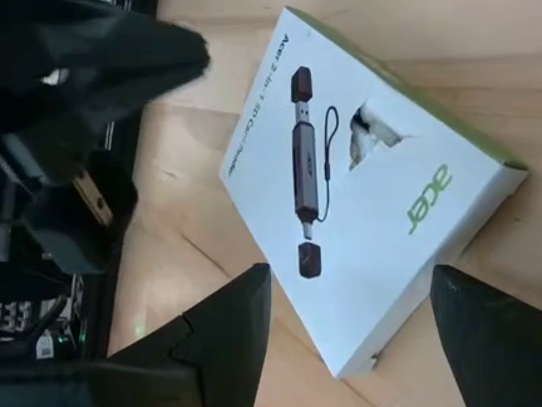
- Give me the depth of the spot at pixel [414, 297].
A: 10 cm
B: 7 cm
- A
- Can you estimate how far the spot at pixel [287, 258] is from the spot at pixel [447, 142]?
A: 7 cm
B: 13 cm
- A
- Along the viewing direction, how far away is the spot at pixel [94, 146]?
A: 10 cm
B: 17 cm
- B
- From this vantage point, how far off is the spot at pixel [1, 24]?
A: 9 cm
B: 14 cm
- B
